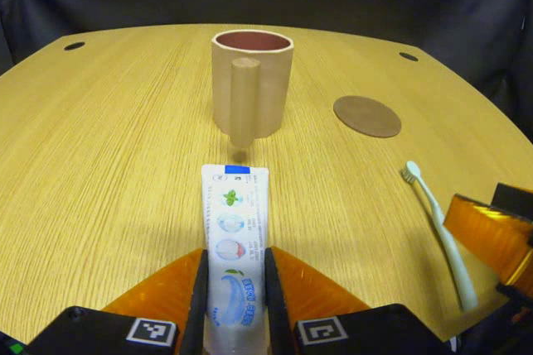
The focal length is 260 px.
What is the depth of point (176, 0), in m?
0.535
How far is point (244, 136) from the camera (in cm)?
20.9
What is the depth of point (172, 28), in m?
0.549
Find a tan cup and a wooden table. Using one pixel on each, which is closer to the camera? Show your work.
Tan cup: at (252, 85), depth ≈ 17.9 cm
Wooden table: at (59, 150), depth ≈ 22.6 cm
Depths: 17.9 < 22.6
Closer to the camera: tan cup
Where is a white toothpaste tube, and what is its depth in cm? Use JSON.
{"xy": [234, 232], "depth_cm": 13.8}
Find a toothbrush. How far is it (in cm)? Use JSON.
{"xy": [447, 239], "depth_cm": 15.1}
